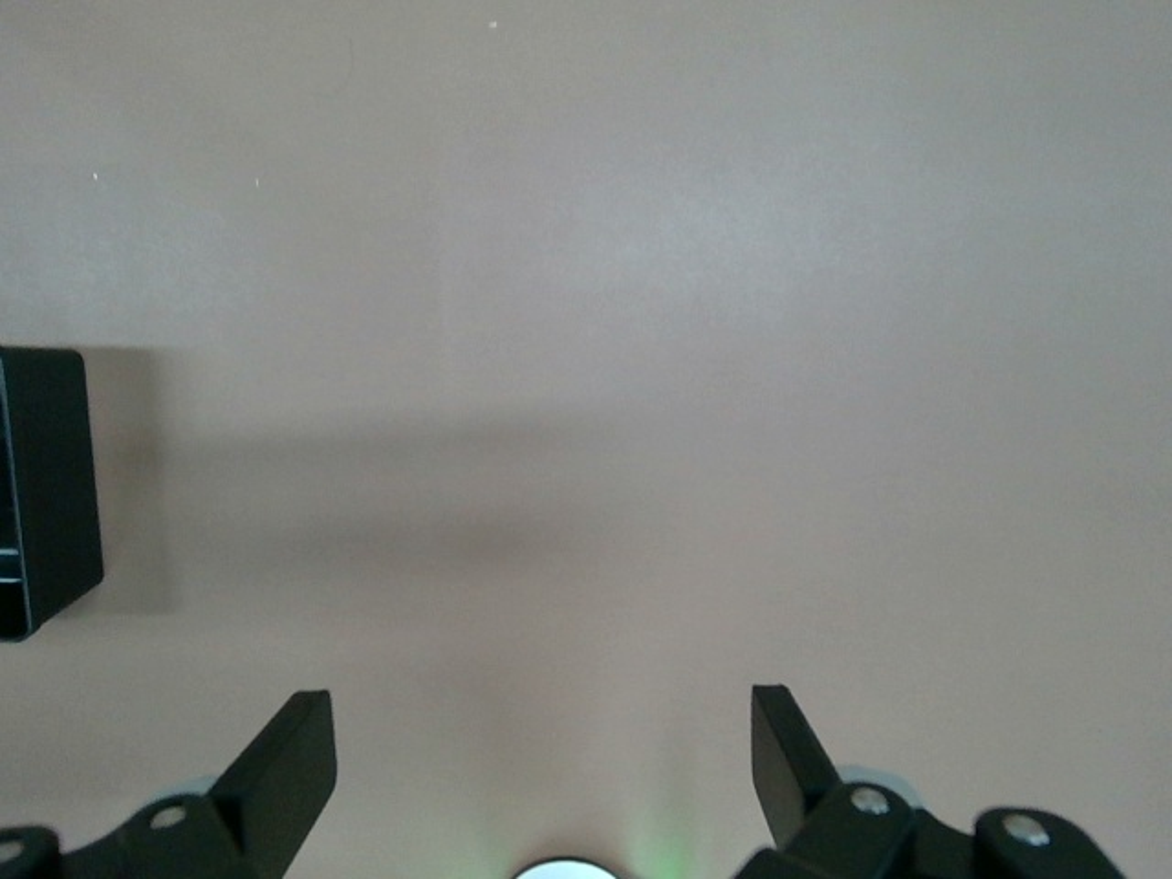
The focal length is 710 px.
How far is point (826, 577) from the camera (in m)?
0.664
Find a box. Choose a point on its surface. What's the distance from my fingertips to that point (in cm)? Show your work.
Where the fingertips would meet: at (543, 700), depth: about 16.4 cm
Box: at (46, 486), depth: about 58.0 cm
Ahead = object depth - fingertip depth = 58.0 - 16.4 = 41.6 cm
Right of the fingertips: about -43.9 cm
Down from the fingertips: about -2.3 cm
Straight-line distance = sqrt(ahead^2 + right^2 + down^2) = sqrt(41.6^2 + (-43.9)^2 + (-2.3)^2) = 60.5 cm
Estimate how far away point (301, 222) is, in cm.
61.5
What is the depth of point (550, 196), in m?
0.608
